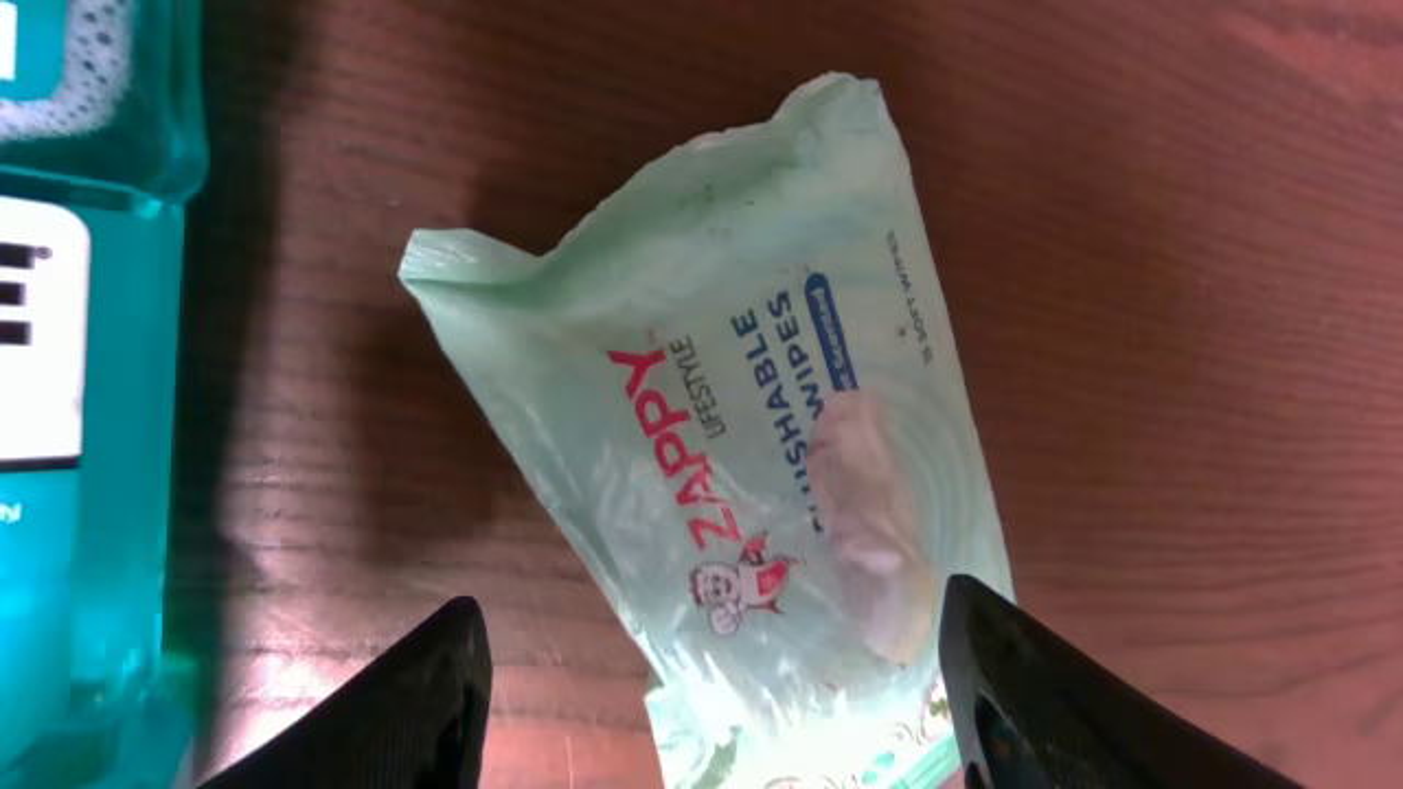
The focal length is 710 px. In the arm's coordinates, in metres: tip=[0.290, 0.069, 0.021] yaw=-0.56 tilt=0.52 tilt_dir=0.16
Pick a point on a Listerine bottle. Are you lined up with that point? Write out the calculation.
Listerine bottle: at (104, 154)
Going straight down, the gripper lands at: (662, 618)
Gap right in the picture ≈ -0.061 m
Gap up in the picture ≈ 0.059 m
Picture right, in the arm's axes = (cos(yaw), sin(yaw)) = (cos(-0.56), sin(-0.56)) = (0.847, -0.531)
Picture up, in the arm's axes = (-sin(yaw), cos(yaw)) = (0.531, 0.847)
Move = gap right × picture right + gap up × picture up = -0.061 × (0.847, -0.531) + 0.059 × (0.531, 0.847) = (-0.020, 0.082) m
Goal = tip + move = (0.290, 0.069) + (-0.020, 0.082) = (0.270, 0.151) m
Length of the move = √((-0.020)² + 0.082²) = 0.084 m
Lined up (within 0.02 m)? 0.084 ≥ 0.02, so no
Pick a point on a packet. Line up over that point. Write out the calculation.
Packet: at (709, 364)
Going straight down, the gripper lands at: (662, 618)
Gap right in the picture ≈ 0.004 m
Gap up in the picture ≈ 0.038 m
Picture right, in the arm's axes = (cos(yaw), sin(yaw)) = (cos(-0.56), sin(-0.56)) = (0.847, -0.531)
Picture up, in the arm's axes = (-sin(yaw), cos(yaw)) = (0.531, 0.847)
Move = gap right × picture right + gap up × picture up = 0.004 × (0.847, -0.531) + 0.038 × (0.531, 0.847) = (0.024, 0.030) m
Goal = tip + move = (0.290, 0.069) + (0.024, 0.030) = (0.314, 0.099) m
Length of the move = √(0.024² + 0.030²) = 0.038 m
Lined up before moving (within 0.02 m)? 0.038 ≥ 0.02, so no
